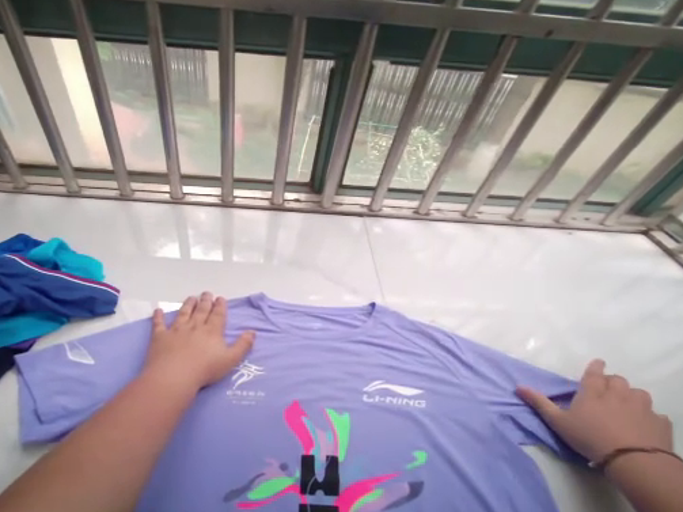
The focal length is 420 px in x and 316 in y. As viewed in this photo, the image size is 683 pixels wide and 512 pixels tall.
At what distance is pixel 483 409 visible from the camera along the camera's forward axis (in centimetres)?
52.9

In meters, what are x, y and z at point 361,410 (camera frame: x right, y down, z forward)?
(0.022, 0.248, 0.501)

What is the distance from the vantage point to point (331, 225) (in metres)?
0.96

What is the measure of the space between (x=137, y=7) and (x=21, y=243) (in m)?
0.49

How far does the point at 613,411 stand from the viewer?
499 millimetres

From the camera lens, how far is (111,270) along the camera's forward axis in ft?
3.26

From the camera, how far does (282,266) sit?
3.488 feet

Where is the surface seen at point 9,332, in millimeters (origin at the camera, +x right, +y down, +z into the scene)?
(-418, 128, 474)

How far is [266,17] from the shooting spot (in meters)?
0.63

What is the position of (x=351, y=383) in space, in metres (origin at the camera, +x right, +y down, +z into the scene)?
(0.011, 0.216, 0.529)

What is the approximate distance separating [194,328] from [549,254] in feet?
2.71

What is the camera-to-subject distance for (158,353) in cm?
46.6

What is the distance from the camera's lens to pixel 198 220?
34.57 inches

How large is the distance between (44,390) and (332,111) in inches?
28.43

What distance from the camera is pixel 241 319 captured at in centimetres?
58.6
